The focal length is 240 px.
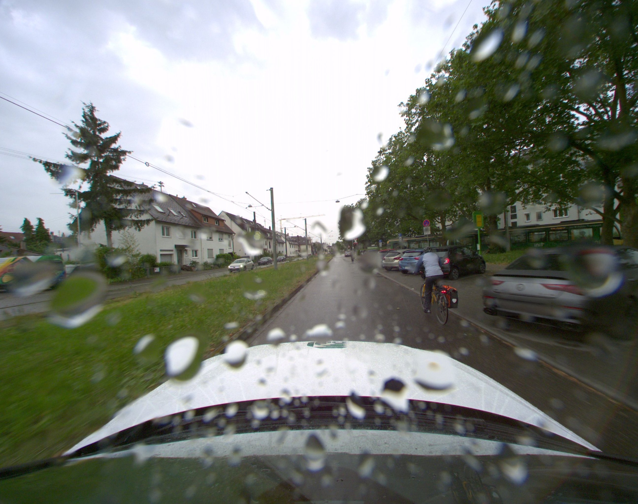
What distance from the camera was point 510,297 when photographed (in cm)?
423

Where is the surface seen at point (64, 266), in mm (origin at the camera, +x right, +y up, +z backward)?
(-19164, -1149, -17643)

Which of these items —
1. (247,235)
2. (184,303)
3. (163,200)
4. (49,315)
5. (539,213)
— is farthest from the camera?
(247,235)

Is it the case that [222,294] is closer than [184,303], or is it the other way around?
[184,303]

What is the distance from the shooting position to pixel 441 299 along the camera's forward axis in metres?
4.73

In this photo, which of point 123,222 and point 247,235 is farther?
point 247,235

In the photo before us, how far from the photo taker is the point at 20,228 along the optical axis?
63.1 m

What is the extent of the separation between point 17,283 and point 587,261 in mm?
27562

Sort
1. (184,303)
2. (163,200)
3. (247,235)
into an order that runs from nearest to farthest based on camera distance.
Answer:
(184,303)
(163,200)
(247,235)

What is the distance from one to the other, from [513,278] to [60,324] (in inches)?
336

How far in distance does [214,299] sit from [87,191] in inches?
856

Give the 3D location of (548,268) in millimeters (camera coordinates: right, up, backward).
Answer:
(3782, -300, -4015)

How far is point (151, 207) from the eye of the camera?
23920mm

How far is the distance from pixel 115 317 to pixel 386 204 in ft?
98.2

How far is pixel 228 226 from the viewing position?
56.0 m

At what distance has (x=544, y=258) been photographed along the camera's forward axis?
13.3 feet

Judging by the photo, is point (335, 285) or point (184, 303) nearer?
point (184, 303)

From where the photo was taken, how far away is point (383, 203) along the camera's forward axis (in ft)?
97.7

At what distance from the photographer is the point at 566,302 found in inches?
141

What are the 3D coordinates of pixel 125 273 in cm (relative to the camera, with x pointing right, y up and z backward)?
(-1707, -197, -2058)

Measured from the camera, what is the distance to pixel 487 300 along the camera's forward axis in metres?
4.62

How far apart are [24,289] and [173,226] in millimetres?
16236

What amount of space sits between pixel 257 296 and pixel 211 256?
121 ft
